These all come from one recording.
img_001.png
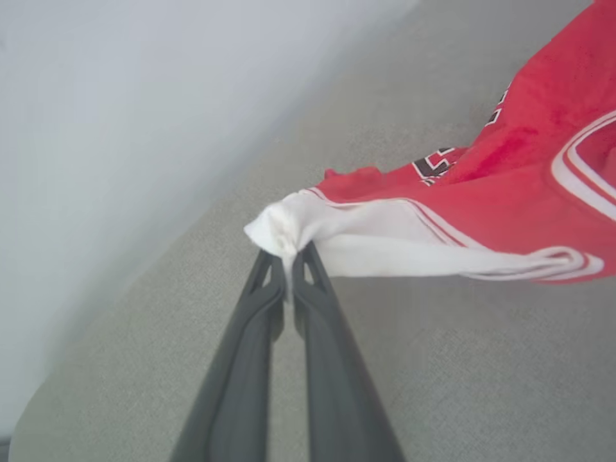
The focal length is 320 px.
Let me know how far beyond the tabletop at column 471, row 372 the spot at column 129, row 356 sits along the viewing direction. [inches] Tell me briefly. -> 3.8 inches behind.
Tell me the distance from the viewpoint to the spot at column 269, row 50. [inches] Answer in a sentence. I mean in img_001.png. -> It's 19.7 inches away.
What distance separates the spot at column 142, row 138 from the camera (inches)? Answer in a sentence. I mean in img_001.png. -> The camera is 18.4 inches from the spot at column 142, row 138.
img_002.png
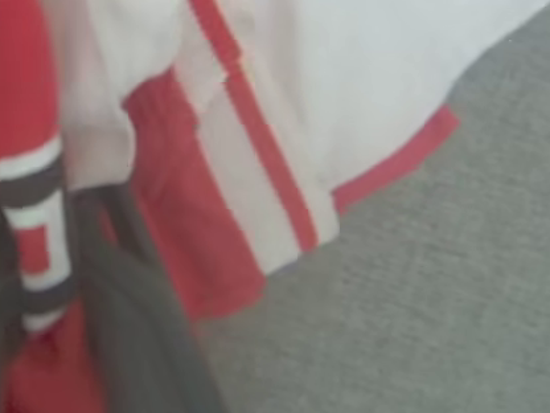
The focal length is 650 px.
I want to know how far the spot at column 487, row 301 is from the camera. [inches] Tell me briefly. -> Close to 5.5 inches.
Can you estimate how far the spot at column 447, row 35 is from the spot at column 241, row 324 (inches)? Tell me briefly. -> Close to 2.6 inches.
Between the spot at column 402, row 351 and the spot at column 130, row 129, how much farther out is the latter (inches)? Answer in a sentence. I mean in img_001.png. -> It's 5.7 inches farther away.
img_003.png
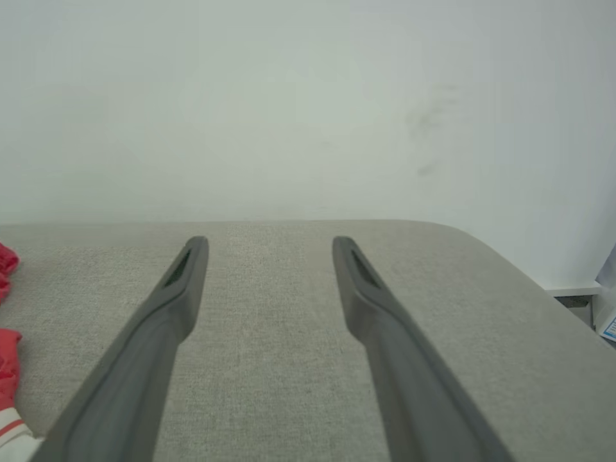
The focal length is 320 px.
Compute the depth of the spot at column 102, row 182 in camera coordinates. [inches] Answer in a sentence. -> Its depth is about 21.0 inches.
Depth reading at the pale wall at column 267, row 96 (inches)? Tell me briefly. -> About 20.4 inches from the camera.
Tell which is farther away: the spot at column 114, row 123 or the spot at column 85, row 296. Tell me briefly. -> The spot at column 114, row 123, I'd say.
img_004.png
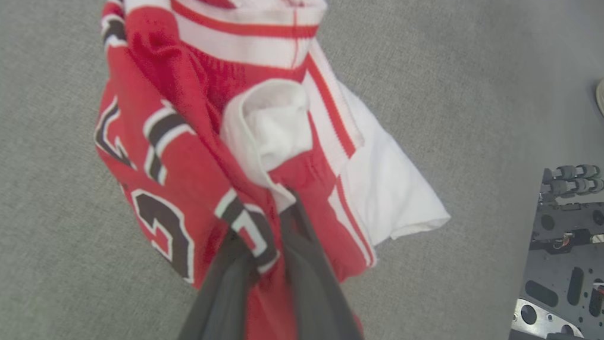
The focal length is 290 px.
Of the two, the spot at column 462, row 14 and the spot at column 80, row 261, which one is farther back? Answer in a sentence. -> The spot at column 462, row 14 is more distant.
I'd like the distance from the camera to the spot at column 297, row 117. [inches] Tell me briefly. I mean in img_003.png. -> 21.3 inches from the camera.
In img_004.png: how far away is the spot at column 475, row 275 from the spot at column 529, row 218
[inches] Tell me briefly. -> Straight line: 2.8 inches.
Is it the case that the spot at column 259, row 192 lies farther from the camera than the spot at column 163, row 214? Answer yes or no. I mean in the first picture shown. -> no
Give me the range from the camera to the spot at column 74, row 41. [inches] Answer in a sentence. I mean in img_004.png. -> It's about 7.6 inches away.
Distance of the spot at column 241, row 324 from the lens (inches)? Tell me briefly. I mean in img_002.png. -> Looks like 4.9 inches.
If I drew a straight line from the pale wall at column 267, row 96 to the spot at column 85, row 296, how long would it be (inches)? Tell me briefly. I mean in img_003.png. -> About 16.1 inches apart.
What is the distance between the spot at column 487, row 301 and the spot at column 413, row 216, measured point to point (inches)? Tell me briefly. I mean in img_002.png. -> About 0.9 inches apart.
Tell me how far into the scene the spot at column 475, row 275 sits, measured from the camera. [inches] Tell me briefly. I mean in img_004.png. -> Somewhere near 8.1 inches.
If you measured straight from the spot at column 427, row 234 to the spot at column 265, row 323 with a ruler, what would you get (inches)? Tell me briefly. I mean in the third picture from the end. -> About 1.4 inches.
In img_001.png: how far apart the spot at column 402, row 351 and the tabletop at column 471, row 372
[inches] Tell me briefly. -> 2.4 inches or so.
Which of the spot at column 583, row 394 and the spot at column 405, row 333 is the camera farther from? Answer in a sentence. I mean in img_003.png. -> The spot at column 583, row 394, it's more distant.
